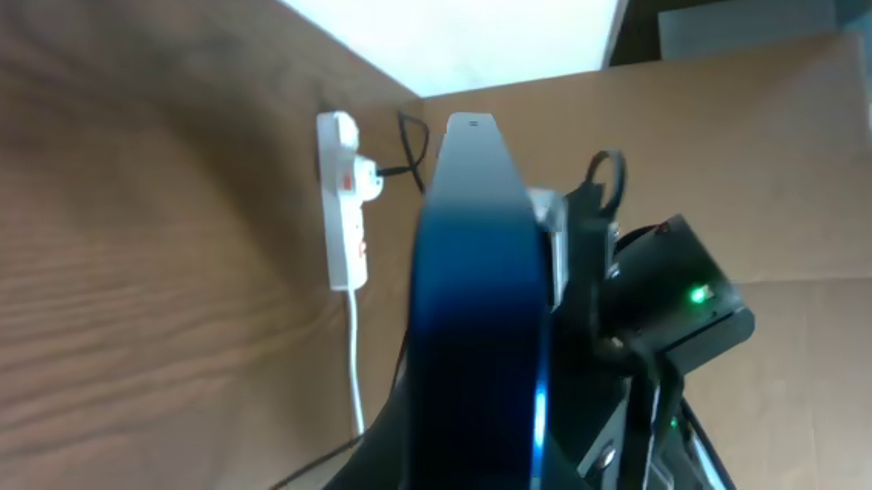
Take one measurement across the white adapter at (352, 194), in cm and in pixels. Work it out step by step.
Real size: about 20.3 cm
Edge pixels: (345, 114), (361, 285)
Size in the image = sqrt((361 - 345)^2 + (285 - 114)^2) = 172 px
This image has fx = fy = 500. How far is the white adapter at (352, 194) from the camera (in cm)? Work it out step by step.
Distance = focal length * real size / size in the image = 500 * 20.3 / 172 = 59.0 cm
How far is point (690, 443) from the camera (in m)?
0.29
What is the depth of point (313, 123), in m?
0.57
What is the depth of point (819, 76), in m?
0.83
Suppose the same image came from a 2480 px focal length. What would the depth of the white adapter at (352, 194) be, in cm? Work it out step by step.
Distance = focal length * real size / size in the image = 2480 * 20.3 / 172 = 292.7 cm
